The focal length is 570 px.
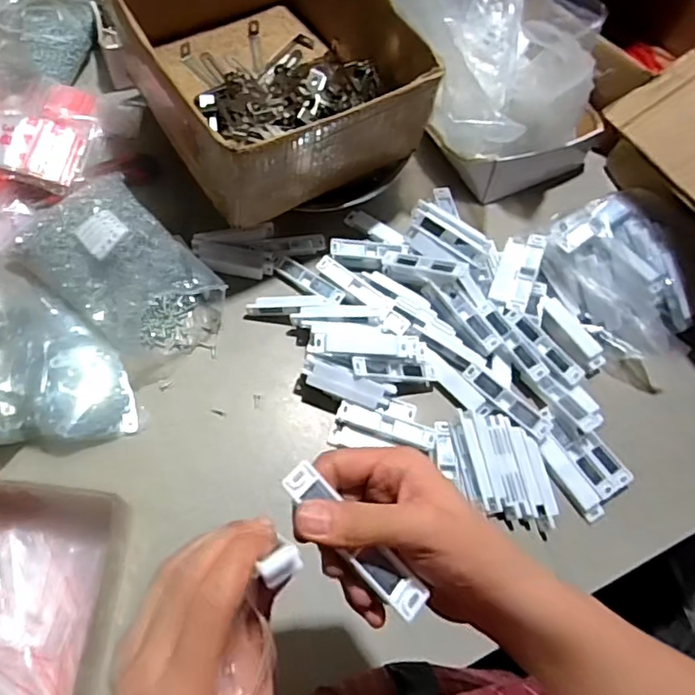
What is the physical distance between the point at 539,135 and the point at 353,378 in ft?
1.256

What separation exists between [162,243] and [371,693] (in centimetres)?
44.0

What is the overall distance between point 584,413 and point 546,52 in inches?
15.94

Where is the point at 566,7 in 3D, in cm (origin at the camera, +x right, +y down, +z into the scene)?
(25.5, -40.4, 67.4)

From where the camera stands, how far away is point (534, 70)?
67.0cm

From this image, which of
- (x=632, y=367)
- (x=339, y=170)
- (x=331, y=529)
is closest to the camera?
(x=331, y=529)

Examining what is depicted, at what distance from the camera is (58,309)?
1.835 ft

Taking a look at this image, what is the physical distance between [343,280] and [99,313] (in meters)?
0.260

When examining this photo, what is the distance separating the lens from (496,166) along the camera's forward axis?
26.66 inches

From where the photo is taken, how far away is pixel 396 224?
2.284 ft

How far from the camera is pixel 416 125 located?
616mm

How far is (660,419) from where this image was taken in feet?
2.087

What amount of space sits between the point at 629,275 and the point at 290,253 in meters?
0.360

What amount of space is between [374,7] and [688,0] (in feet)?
1.588

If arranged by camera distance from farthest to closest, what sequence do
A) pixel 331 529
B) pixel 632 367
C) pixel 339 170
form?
1. pixel 632 367
2. pixel 339 170
3. pixel 331 529

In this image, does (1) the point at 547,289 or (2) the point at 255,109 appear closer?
(2) the point at 255,109

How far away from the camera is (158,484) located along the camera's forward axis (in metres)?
0.533

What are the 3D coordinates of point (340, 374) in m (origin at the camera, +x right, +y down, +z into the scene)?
(-0.010, 0.023, 0.572)

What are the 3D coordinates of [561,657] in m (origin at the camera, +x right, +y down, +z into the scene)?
(0.112, 0.164, 0.348)

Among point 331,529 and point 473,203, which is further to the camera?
point 473,203

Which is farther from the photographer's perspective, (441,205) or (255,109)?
(441,205)

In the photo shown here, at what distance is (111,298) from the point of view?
56.7 cm

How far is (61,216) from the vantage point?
560 millimetres
